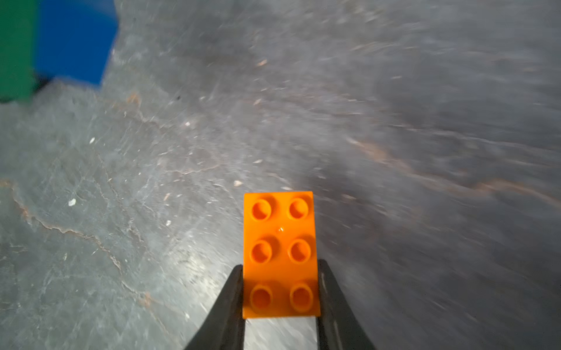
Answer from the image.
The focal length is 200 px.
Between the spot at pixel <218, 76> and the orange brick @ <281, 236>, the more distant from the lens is the spot at pixel <218, 76>.
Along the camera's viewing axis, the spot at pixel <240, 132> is 0.177 m out.
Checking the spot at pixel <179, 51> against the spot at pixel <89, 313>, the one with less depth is the spot at pixel <89, 313>.
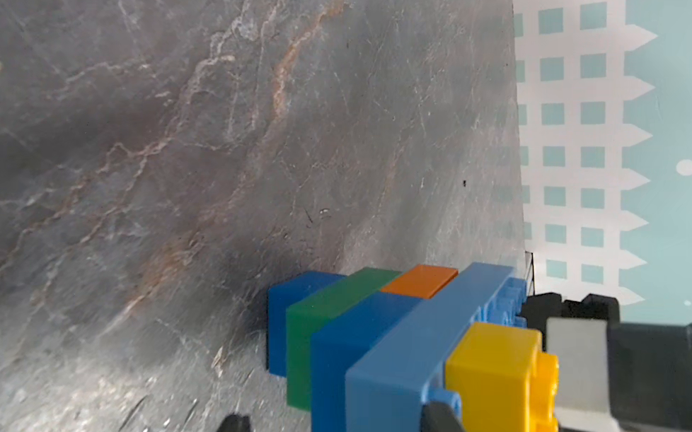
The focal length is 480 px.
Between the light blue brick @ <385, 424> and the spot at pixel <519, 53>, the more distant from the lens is the spot at pixel <519, 53>.
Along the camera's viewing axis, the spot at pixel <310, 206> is 0.207 m out.
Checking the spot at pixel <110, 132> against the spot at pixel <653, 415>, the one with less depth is the spot at pixel <110, 132>.
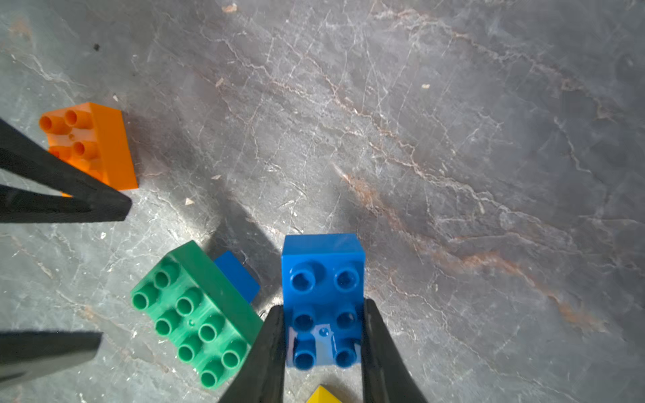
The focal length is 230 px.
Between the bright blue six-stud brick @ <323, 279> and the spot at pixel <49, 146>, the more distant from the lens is the spot at pixel <49, 146>.
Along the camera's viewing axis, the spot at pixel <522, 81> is 0.122 m out.
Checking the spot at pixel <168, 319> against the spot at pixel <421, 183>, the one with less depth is the spot at pixel <168, 319>.
